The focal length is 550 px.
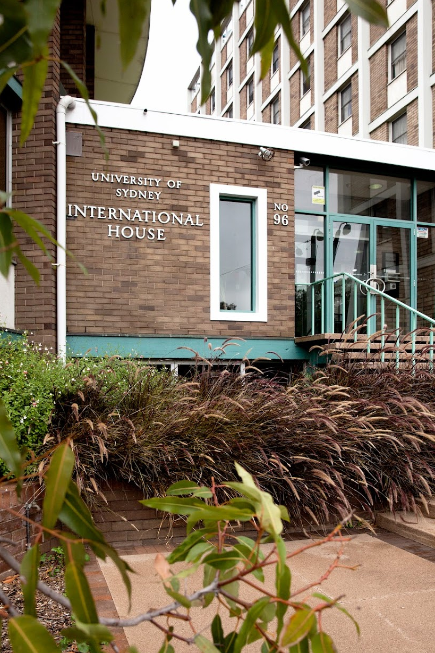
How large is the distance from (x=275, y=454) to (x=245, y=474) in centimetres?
360

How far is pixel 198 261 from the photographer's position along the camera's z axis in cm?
853

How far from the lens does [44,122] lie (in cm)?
750

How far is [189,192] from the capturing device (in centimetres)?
859

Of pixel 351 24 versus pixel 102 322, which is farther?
pixel 351 24

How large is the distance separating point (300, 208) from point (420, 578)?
7561mm

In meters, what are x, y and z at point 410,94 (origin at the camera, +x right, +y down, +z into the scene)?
(6.53, -7.86, 18.82)

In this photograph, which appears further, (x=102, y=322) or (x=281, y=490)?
(x=102, y=322)

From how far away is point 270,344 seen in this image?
8866mm

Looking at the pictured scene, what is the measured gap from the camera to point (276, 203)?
9.13 metres

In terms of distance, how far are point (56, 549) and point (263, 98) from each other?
2955 centimetres

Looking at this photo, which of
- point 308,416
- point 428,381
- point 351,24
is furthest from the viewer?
point 351,24

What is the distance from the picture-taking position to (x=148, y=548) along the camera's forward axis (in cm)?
417

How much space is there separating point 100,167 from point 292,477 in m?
5.72

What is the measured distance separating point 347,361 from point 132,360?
2611 millimetres

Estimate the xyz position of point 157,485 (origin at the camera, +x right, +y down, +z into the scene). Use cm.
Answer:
(-46, 123, 418)

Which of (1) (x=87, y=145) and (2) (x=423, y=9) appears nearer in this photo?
(1) (x=87, y=145)

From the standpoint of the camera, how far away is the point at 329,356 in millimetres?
8079

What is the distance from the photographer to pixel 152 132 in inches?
329

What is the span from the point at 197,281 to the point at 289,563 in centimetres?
536

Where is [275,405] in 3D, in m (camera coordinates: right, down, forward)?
(0.52, 0.71, 4.85)

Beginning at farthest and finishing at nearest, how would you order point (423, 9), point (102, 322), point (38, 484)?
1. point (423, 9)
2. point (102, 322)
3. point (38, 484)

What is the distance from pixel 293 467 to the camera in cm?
454
